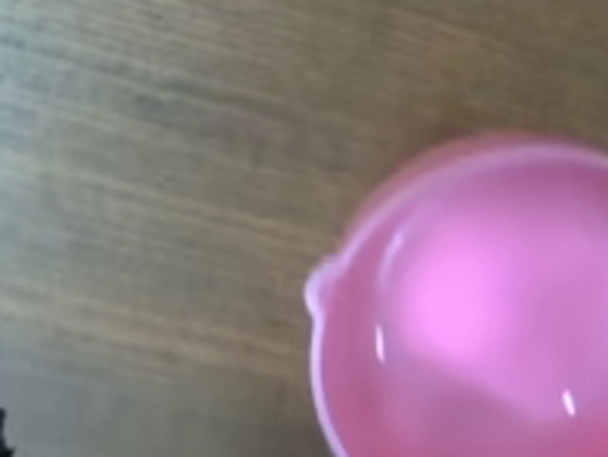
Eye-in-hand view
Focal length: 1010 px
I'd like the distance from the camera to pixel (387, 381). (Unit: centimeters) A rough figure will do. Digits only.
20
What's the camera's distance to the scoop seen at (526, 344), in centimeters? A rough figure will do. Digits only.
20
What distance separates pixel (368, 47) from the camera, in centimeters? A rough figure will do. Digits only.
20
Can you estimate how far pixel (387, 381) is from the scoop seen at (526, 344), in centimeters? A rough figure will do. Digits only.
3
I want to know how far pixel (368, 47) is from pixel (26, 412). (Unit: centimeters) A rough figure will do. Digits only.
10
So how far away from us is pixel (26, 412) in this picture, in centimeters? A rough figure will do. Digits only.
20
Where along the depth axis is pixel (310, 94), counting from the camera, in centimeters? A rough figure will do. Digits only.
20
